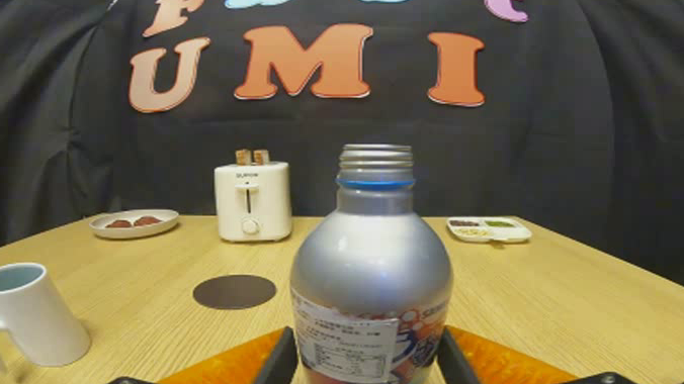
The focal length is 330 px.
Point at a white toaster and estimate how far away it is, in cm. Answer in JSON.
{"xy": [253, 200], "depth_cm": 55.8}
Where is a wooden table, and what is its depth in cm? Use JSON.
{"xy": [611, 298], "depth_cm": 29.5}
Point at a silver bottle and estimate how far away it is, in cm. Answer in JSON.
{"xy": [369, 277], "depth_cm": 11.0}
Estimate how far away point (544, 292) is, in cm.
33.8
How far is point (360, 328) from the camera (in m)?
0.113
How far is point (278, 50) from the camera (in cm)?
76.8
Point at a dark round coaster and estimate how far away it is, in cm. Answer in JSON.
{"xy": [235, 291], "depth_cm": 34.8}
